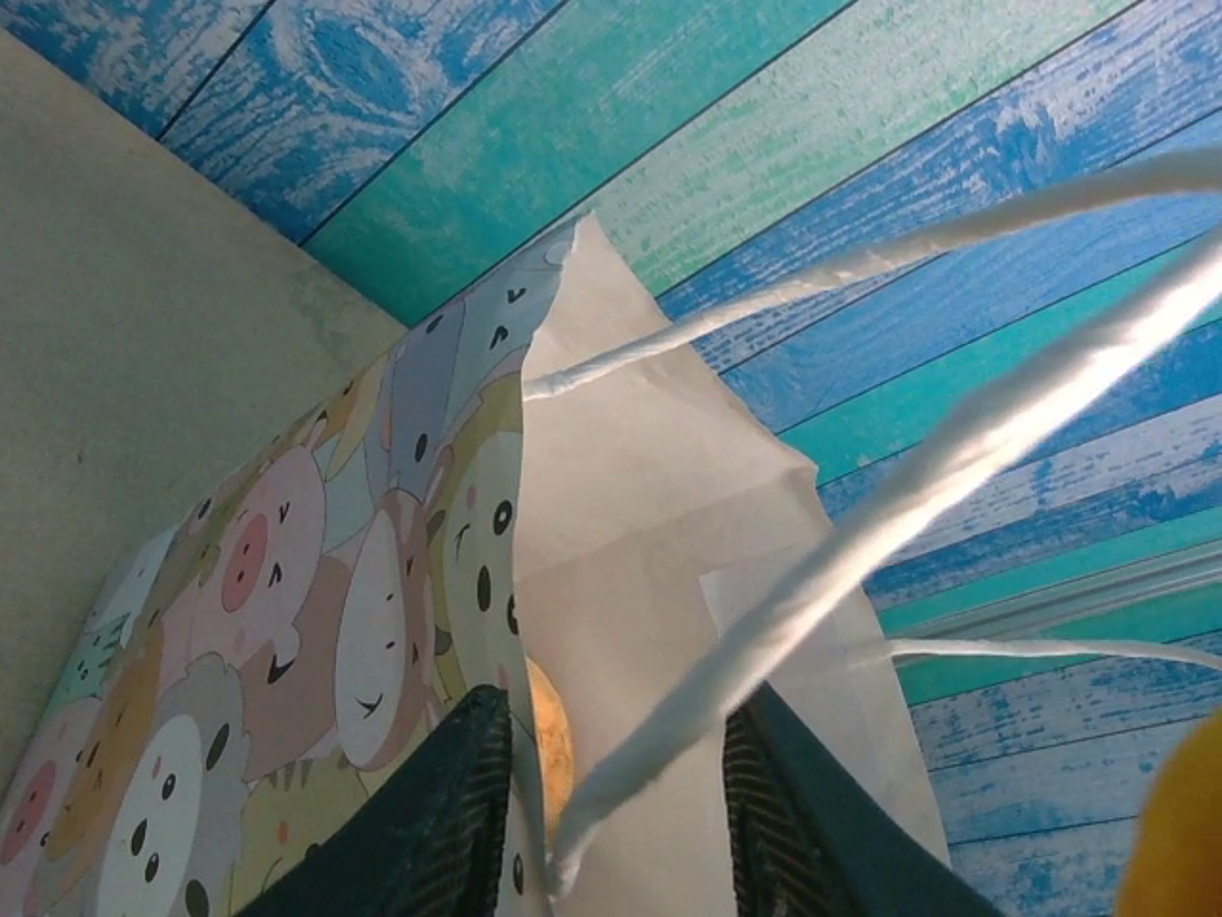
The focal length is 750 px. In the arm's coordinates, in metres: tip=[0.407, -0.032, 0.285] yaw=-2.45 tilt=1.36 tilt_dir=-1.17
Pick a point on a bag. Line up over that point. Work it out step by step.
Bag: at (434, 533)
Going straight down, the gripper lands at: (136, 876)
Offset right in the picture ≈ -0.008 m, ignoring height (the point only appears right of the landing spot because of the viewpoint)
Offset up in the picture ≈ 0.040 m
Picture right, in the arm's axes = (cos(yaw), sin(yaw)) = (cos(-2.45), sin(-2.45)) = (-0.770, -0.638)
Picture up, in the arm's axes = (-sin(yaw), cos(yaw)) = (0.638, -0.770)
Move = offset right · picture right + offset up · picture up = -0.008 · (-0.770, -0.638) + 0.040 · (0.638, -0.770) = (0.032, -0.026) m
Target = tip + move = (0.407, -0.032) + (0.032, -0.026) = (0.439, -0.058) m
Length of the move = √(0.032² + (-0.026)²) = 0.041 m
Lined up before moving (within 0.02 m)? 0.041 ≥ 0.02, so no
